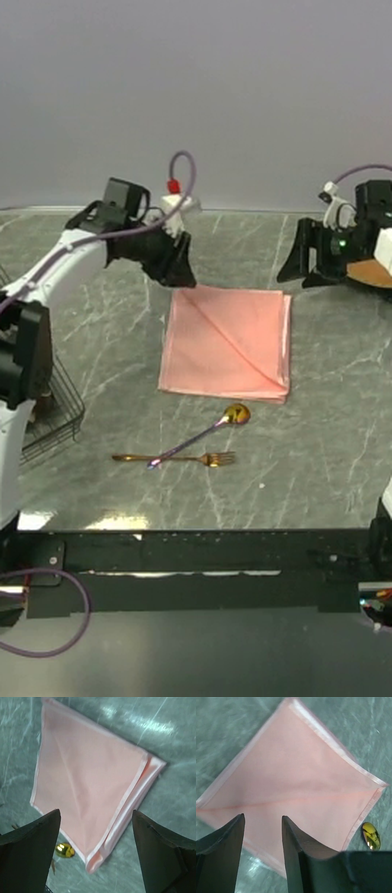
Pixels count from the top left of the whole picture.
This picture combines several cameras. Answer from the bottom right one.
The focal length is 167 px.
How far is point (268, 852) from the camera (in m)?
0.26
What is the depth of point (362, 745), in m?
0.33
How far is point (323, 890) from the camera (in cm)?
4.6
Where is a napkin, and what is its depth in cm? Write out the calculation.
Position in the image: (295, 792)
Edges: (240, 751), (348, 844)
Size in the image = √((348 - 240)² + (844 - 751)²) = 143 px
Actual size ≈ 24.9 cm
Distance = focal length · actual size / size in the image = 167 · 24.9 / 143 = 29.1 cm
